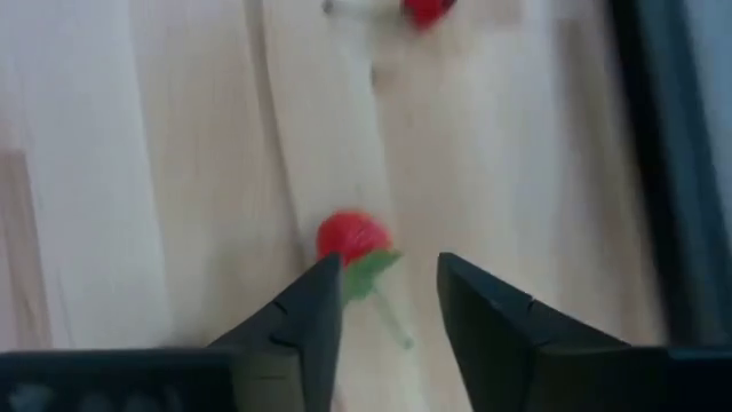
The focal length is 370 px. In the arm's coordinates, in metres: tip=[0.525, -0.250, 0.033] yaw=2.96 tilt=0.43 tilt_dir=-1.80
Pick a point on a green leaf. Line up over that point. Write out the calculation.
Green leaf: pixel (366, 274)
Going straight down, the gripper lands at: (391, 258)
Error right in the picture ~ -0.009 m
Error up in the picture ~ -0.006 m
Picture right, in the arm's axes = (cos(yaw), sin(yaw)) = (cos(2.96), sin(2.96)) = (-0.984, 0.181)
Picture up, in the arm's axes = (-sin(yaw), cos(yaw)) = (-0.181, -0.984)
Move = error right * picture right + error up * picture up = -0.009 * (-0.984, 0.181) + (-0.006) * (-0.181, -0.984) = (0.010, 0.004) m
Goal = tip + move = (0.525, -0.250) + (0.010, 0.004) = (0.535, -0.246) m
Distance to move = sqrt(0.010**2 + 0.004**2) = 0.011 m
Lined up already (within 0.02 m)? 0.011 < 0.02, so yes
